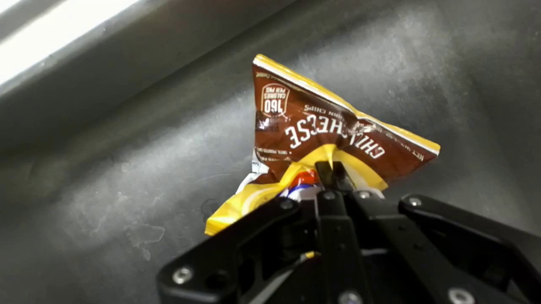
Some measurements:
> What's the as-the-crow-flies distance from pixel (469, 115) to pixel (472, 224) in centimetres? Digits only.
16.4
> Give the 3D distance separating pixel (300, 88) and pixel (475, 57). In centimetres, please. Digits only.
13.2
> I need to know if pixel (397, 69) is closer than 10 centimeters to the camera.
No.
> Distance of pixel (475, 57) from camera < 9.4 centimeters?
No.
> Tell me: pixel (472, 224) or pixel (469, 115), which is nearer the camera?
pixel (472, 224)
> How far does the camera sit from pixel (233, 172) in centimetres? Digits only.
26.7
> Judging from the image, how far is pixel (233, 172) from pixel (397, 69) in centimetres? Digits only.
15.8
